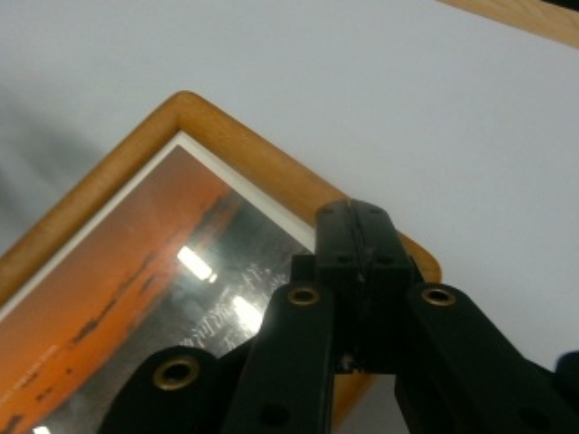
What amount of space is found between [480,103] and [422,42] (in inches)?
2.78

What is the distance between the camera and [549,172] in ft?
0.63

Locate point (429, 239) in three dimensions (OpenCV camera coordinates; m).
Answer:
(0.064, 0.010, 0.176)

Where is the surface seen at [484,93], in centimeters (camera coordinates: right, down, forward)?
(11.7, -7.5, 23.0)

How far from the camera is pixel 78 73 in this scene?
27.2 centimetres

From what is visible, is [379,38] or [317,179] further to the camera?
[379,38]

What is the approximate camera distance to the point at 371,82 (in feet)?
0.80

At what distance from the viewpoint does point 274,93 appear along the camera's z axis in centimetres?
24.4

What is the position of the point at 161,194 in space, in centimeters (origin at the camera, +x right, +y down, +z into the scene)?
(-4.4, -0.8, 13.8)

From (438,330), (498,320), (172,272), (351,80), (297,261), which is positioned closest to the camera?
(438,330)

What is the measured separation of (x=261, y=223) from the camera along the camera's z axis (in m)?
0.12

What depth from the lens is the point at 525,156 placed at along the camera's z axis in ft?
0.65

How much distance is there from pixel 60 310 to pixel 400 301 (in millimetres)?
111

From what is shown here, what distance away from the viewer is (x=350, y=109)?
0.754 ft

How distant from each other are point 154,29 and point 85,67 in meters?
0.06

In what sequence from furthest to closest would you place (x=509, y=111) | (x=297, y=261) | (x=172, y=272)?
(x=509, y=111) > (x=172, y=272) > (x=297, y=261)

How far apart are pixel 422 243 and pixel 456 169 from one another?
5.0cm

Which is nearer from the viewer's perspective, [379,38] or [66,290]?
[66,290]

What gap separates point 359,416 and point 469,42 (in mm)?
248

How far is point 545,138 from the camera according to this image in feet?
0.67

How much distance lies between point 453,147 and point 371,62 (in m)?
0.09

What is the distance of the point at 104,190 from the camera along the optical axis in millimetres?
143

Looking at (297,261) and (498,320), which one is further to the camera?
(498,320)
